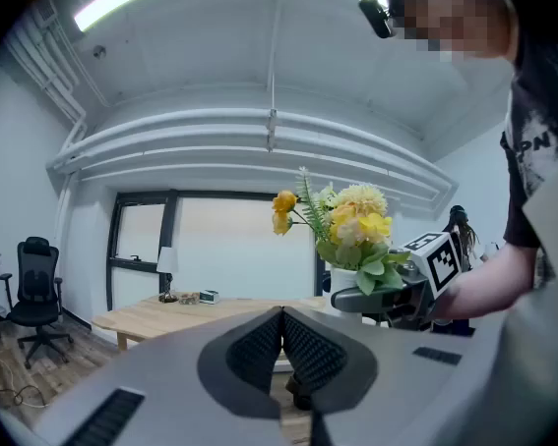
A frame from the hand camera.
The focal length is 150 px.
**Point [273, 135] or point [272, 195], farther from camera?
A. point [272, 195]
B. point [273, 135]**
A

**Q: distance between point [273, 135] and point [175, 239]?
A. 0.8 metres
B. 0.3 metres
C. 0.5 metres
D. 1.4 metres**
D

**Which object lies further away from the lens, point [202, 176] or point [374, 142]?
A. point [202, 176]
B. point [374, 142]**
A

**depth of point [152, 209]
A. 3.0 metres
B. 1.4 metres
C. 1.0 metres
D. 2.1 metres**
B

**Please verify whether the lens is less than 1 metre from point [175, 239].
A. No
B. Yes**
A

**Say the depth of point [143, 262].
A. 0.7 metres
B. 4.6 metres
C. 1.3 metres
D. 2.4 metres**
C

